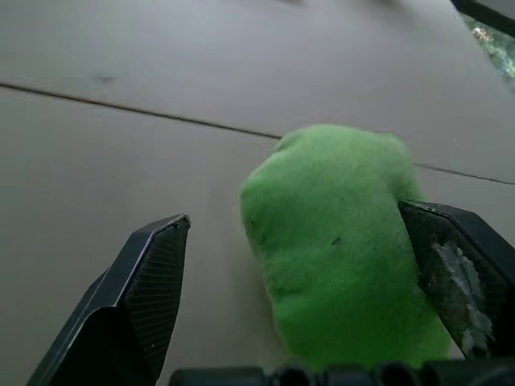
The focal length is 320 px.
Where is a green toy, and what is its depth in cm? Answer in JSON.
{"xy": [343, 241], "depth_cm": 9.5}
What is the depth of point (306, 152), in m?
0.110
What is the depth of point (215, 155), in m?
0.163
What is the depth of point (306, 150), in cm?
11.1
